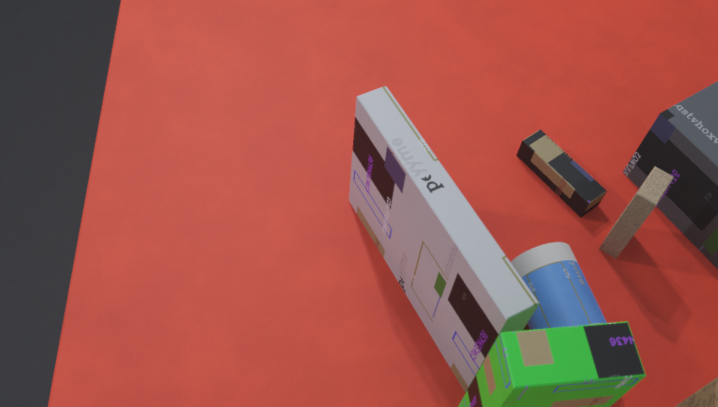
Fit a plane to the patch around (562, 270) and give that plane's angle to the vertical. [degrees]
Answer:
84
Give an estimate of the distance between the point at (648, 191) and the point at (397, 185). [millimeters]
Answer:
180
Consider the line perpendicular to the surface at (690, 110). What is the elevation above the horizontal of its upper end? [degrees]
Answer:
90
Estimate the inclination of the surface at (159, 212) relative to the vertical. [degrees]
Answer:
90
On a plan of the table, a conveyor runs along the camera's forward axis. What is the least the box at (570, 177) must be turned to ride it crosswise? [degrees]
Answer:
53
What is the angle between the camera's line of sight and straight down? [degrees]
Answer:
32
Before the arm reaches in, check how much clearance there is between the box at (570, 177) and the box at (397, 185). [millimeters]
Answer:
126
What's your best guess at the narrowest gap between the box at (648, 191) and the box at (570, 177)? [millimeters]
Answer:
20
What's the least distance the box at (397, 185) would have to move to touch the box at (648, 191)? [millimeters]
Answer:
134
